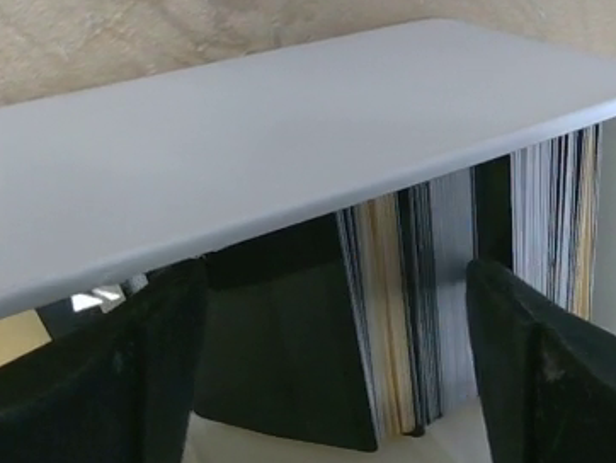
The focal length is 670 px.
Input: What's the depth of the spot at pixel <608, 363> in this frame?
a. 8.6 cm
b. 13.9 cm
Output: a. 8.6 cm
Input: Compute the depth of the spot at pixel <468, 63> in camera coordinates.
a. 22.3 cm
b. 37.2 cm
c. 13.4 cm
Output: c. 13.4 cm
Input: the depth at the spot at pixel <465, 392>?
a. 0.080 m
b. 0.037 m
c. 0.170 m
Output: c. 0.170 m
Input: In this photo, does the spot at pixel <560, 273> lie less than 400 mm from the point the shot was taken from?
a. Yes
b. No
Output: a. Yes
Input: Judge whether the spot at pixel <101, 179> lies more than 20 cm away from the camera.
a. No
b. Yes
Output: a. No
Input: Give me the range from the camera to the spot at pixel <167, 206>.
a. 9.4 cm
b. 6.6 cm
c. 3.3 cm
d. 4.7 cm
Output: a. 9.4 cm
